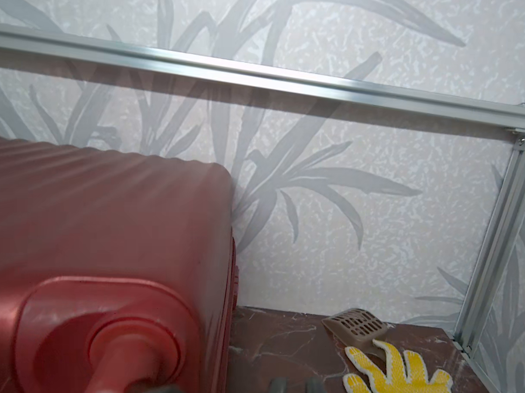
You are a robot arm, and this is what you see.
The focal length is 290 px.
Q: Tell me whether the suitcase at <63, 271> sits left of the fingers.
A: yes
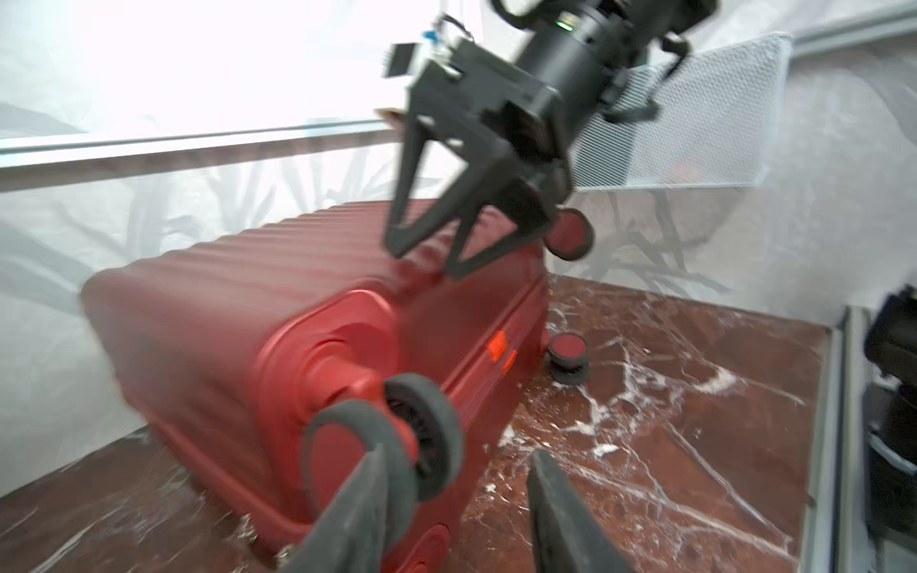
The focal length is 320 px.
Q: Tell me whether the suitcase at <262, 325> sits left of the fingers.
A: yes
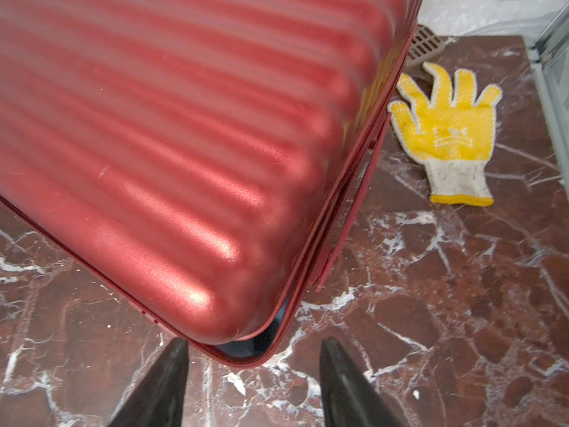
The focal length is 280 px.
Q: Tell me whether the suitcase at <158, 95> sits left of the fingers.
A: yes
